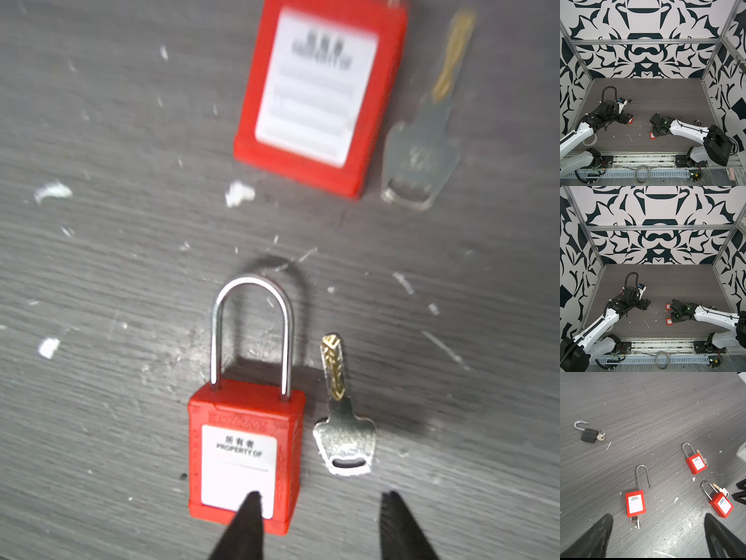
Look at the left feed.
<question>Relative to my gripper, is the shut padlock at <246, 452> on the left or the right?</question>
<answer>Left</answer>
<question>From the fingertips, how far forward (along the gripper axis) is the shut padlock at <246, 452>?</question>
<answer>About 1.0 inches</answer>
